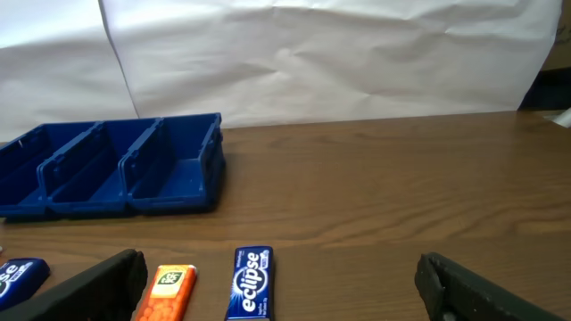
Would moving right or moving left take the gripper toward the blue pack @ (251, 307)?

left

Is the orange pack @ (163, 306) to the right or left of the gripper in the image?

left

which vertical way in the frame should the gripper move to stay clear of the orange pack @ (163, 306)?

up

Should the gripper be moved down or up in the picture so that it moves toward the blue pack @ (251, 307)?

down

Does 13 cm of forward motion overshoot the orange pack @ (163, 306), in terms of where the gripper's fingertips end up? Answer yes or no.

yes

